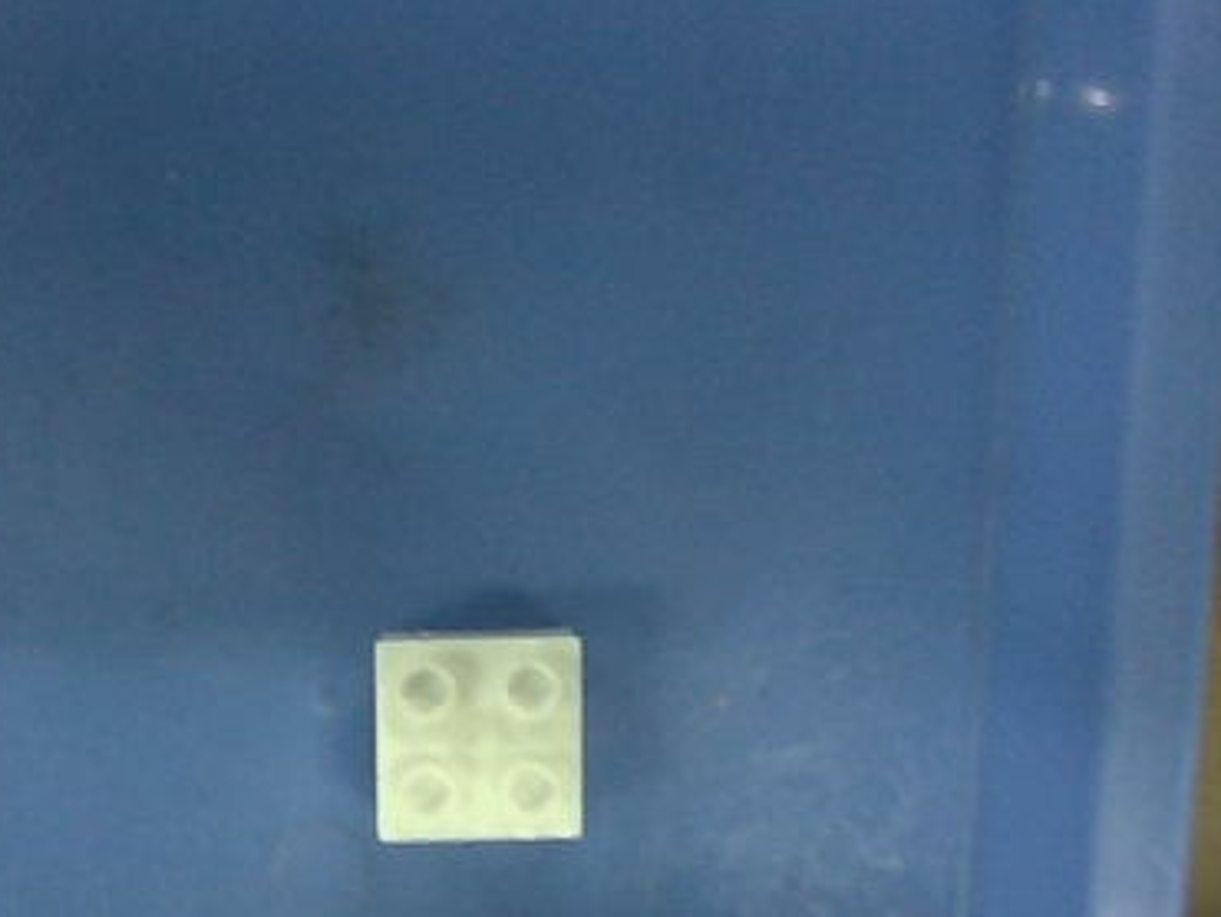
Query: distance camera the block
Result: 10.9 in
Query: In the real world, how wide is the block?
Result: 1.5 in
